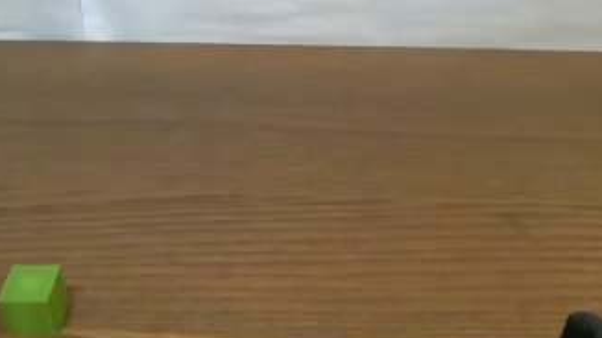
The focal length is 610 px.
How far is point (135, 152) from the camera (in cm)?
46.7
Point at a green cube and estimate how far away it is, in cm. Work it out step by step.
Location: (34, 298)
Edges: (32, 266), (32, 335)
Size in pixels = 335 − 266 = 69 px
Actual size ≈ 3.5 cm
Distance = focal length × actual size / size in pixels = 610 × 3.5 / 69 = 30.9 cm
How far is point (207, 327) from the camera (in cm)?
32.2
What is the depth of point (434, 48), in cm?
62.9
